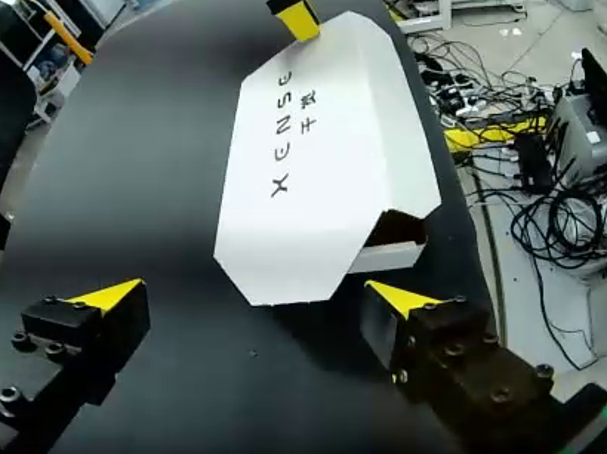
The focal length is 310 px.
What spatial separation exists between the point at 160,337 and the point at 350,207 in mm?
204

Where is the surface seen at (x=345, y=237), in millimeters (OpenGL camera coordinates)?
(22, -6, -161)

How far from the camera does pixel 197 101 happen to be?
362 mm

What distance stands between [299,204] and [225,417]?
176 millimetres

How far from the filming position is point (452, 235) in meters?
0.226

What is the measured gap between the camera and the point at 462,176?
95.7cm

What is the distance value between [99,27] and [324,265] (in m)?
4.350

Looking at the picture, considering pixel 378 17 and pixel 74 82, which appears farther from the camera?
pixel 74 82

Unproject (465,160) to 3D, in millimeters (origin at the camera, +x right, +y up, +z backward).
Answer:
(573, 205, -971)

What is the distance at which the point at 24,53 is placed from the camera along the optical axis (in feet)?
5.758

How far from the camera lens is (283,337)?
0.228 metres

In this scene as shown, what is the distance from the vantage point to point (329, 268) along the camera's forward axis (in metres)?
0.163

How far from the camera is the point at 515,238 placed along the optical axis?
79.9 centimetres

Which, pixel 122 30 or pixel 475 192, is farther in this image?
pixel 475 192

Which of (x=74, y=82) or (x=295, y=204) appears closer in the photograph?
(x=295, y=204)

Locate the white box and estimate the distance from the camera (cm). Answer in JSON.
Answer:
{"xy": [327, 160], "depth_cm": 18.3}

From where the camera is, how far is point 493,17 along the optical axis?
1.278 metres

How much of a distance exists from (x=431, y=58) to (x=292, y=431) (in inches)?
60.81
